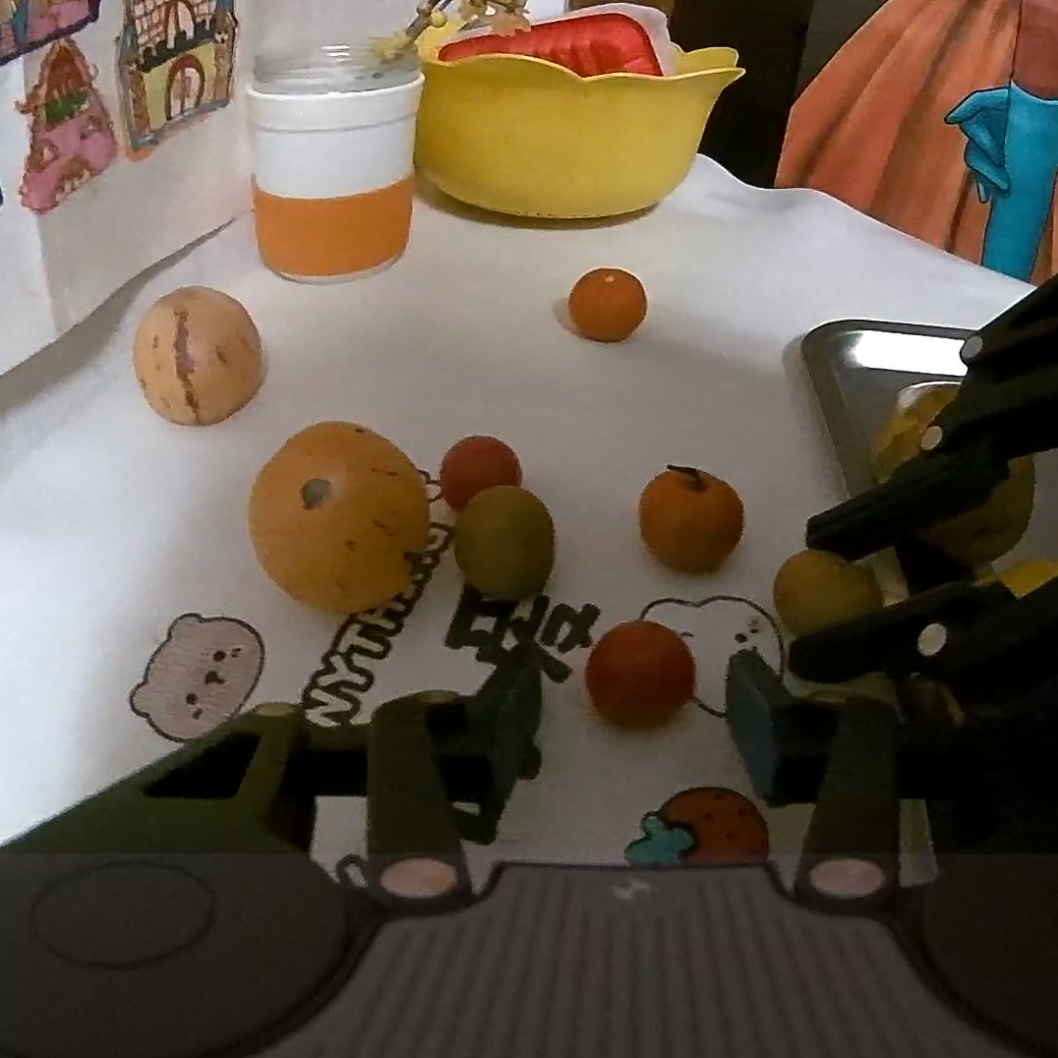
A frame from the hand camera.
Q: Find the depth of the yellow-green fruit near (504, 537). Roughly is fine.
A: 18 cm
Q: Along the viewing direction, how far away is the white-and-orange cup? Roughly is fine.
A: 25 cm
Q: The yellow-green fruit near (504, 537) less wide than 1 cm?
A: no
